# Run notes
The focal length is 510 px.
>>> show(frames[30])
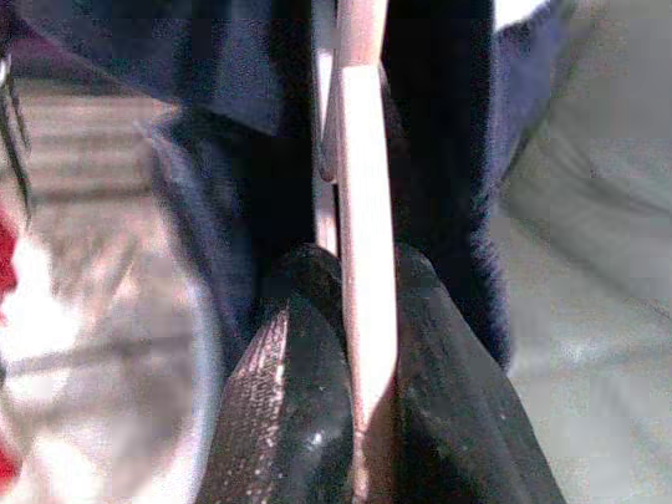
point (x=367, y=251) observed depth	6.8 centimetres
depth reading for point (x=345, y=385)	6.2 centimetres
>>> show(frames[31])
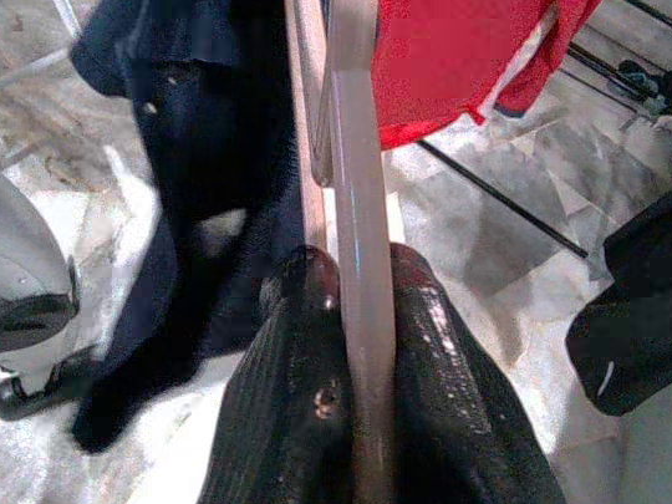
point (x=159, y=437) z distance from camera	72.8 centimetres
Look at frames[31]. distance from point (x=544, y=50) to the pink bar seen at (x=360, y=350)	72.8 centimetres
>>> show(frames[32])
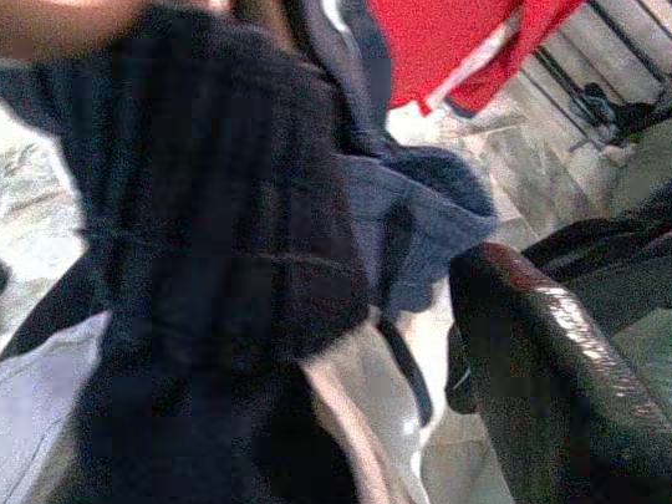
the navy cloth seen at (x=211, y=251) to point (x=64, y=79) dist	3.2 centimetres
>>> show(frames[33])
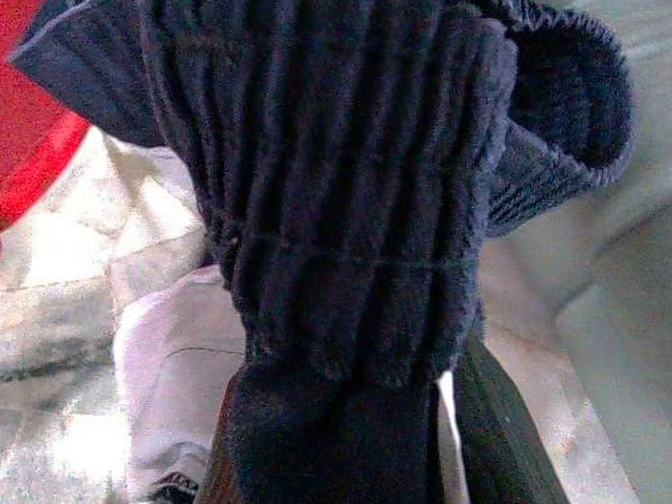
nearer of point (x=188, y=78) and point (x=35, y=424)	point (x=188, y=78)
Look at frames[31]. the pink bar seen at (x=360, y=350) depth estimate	6.5 centimetres
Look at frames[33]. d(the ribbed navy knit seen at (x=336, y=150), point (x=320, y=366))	2.6 centimetres
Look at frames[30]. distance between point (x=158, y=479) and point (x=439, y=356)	100.2 centimetres
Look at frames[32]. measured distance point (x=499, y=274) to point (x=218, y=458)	5.2 centimetres
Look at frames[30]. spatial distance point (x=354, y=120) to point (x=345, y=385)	3.7 centimetres
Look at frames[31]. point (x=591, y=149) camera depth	137.5 centimetres
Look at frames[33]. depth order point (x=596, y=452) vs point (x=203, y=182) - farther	point (x=596, y=452)
